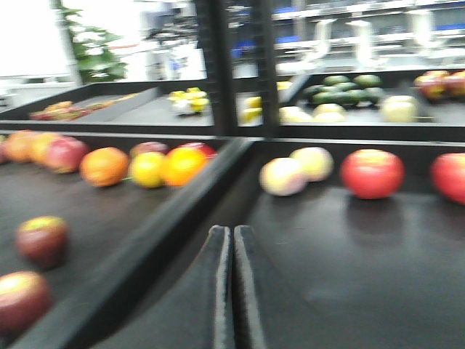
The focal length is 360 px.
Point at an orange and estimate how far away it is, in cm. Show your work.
Pixel: (104, 166)
Edge pixels: (104, 147), (104, 185)
Apparent size = 185 − 147 = 38 px
Actual size ≈ 9.0 cm
Distance from the camera = focal length × actual size ÷ apparent size = 360 × 9.0 ÷ 38 = 85.3 cm
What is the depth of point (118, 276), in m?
0.443
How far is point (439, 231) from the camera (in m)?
0.577
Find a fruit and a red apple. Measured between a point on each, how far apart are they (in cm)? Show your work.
Fruit: pixel (372, 172), depth ≈ 65.0 cm
Red apple: pixel (67, 152), depth ≈ 94.4 cm
Offset in the image plane ≈ 68.3 cm
Depth offset = 94.4 − 65.0 = 29.4 cm
Total distance = √(offset in the image plane² + depth offset²) = √(68.3² + 29.4²) = 74.4 cm
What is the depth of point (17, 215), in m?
0.777
